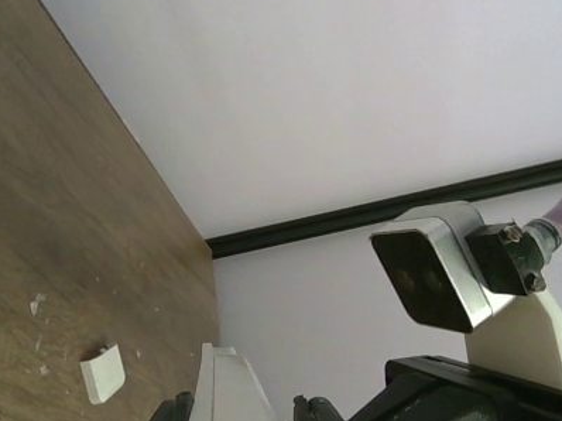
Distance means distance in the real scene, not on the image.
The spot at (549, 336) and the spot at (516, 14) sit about 58.3 centimetres from each other.
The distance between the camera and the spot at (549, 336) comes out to 18.7 centimetres.
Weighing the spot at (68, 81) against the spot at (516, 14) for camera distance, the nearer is the spot at (68, 81).
